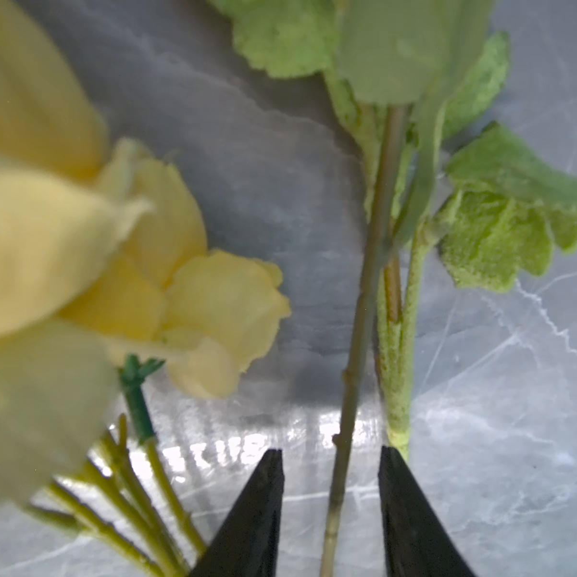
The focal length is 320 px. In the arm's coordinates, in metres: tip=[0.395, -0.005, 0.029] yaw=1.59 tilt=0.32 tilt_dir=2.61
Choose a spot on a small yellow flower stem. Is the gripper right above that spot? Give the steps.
Small yellow flower stem: pixel (183, 515)
Spot straight below the gripper: (326, 431)
Error right in the image ≈ -0.047 m
Error up in the image ≈ -0.022 m
Image right, in the arm's axes = (cos(yaw), sin(yaw)) = (cos(1.59), sin(1.59)) = (-0.019, 1.000)
Image up, in the arm's axes = (-sin(yaw), cos(yaw)) = (-1.000, -0.019)
Move = error right × image right + error up × image up = -0.047 × (-0.019, 1.000) + (-0.022) × (-1.000, -0.019) = (0.023, -0.047) m
Target = tip + move = (0.395, -0.005) + (0.023, -0.047) = (0.418, -0.052) m
Length of the move = √(0.023² + (-0.047)²) = 0.052 m
Lined up (within 0.02 m)? 0.052 ≥ 0.02, so no
